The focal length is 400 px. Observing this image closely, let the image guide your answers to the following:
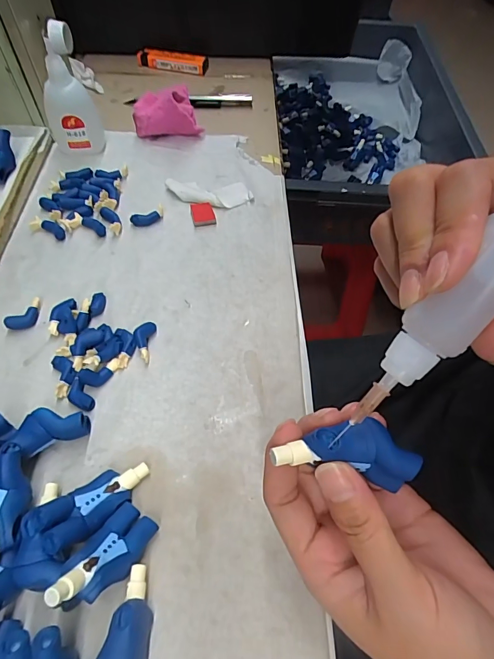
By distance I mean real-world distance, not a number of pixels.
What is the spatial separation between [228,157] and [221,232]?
0.099 metres

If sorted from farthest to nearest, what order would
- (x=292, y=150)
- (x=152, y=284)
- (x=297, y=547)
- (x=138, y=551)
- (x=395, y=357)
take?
(x=292, y=150) > (x=152, y=284) > (x=138, y=551) > (x=297, y=547) > (x=395, y=357)

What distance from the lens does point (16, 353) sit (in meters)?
0.264

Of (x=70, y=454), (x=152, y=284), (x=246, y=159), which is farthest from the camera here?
(x=246, y=159)

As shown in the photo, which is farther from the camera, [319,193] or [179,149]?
[319,193]

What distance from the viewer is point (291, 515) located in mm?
171

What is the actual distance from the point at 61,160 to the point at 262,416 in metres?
0.315

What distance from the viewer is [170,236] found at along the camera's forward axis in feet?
1.074

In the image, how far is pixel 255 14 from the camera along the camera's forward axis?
524 mm

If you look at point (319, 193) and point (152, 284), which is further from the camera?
point (319, 193)

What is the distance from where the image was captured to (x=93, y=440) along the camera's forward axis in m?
0.234

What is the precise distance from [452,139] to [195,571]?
2.900ft

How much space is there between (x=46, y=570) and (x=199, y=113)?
1.389 ft

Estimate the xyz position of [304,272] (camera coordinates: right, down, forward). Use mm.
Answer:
(176, -174, 1228)

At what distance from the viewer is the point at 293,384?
10.11 inches

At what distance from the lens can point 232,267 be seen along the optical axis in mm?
307

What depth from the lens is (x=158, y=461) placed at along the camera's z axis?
0.228 meters

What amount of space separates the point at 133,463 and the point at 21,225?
219 millimetres

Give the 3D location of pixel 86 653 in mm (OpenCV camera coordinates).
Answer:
(-73, 148, 184)

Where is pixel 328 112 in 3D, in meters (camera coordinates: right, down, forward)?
(0.159, -0.423, 0.784)

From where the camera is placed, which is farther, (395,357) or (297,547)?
(297,547)

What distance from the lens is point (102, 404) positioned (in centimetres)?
24.7

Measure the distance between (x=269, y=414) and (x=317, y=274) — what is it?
1.028 meters
